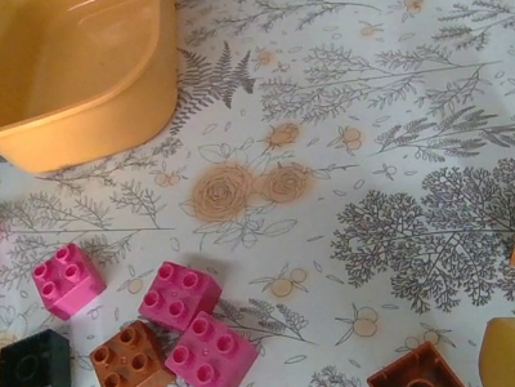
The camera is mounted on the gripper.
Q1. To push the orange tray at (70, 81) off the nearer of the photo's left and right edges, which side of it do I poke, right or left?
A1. right

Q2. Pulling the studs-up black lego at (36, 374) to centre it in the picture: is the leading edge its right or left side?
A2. right

